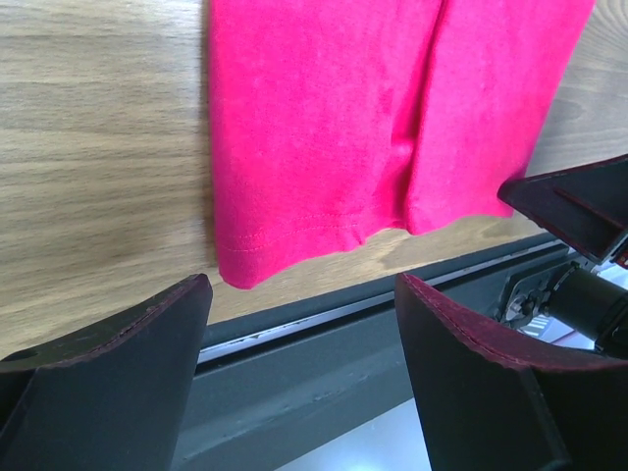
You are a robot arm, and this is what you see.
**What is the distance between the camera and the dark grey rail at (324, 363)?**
10.4 in

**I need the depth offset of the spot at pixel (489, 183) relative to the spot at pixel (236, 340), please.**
1.7 in

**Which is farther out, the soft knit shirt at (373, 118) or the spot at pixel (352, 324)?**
The spot at pixel (352, 324)

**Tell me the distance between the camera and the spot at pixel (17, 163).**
4.9 in

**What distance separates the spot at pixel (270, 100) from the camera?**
6.0 in

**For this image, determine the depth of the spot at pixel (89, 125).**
5.2 in

